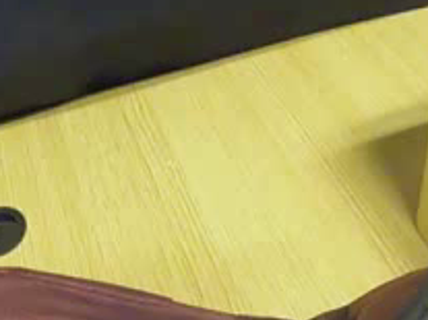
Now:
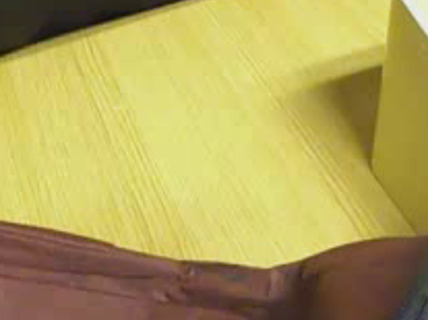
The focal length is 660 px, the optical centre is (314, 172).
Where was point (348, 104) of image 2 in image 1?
[393, 163]
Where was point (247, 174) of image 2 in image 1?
[294, 230]
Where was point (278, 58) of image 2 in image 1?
[324, 116]
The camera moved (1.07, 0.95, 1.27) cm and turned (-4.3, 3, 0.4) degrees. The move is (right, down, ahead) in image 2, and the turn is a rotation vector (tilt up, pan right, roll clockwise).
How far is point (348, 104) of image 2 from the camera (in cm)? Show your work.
Same point in image 1: (393, 163)
Lens distortion: too large to triangulate
Estimated depth ≈ 57.2 cm
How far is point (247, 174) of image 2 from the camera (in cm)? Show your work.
Same point in image 1: (294, 230)
Lens distortion: too large to triangulate
Estimated depth ≈ 52.0 cm
